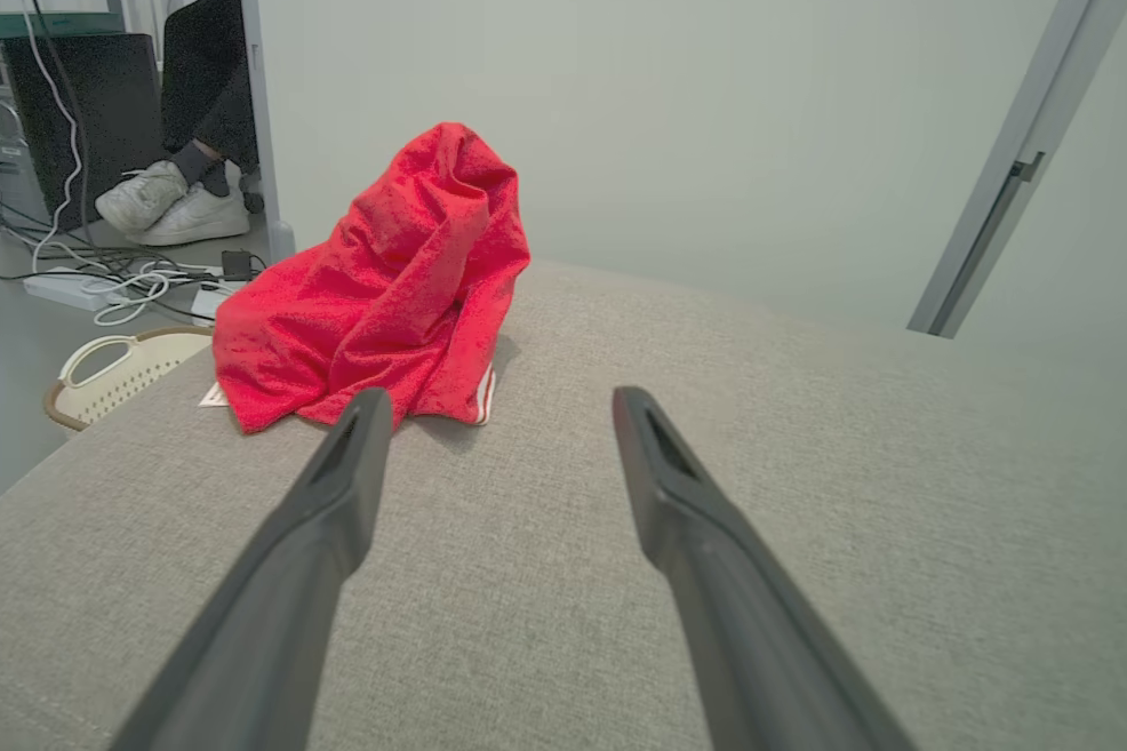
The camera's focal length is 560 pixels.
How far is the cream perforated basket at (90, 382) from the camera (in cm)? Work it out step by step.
Physical size ~ 18.6 cm
Edge pixels: (46, 412), (173, 327)
Size in pixels = sqrt((173 - 46)**2 + (412 - 327)**2) = 153 px
Distance from the camera = focal length * physical size / size in pixels = 560 * 18.6 / 153 = 68.1 cm
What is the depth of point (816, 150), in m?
0.58
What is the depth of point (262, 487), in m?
0.26
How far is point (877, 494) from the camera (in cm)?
27.0
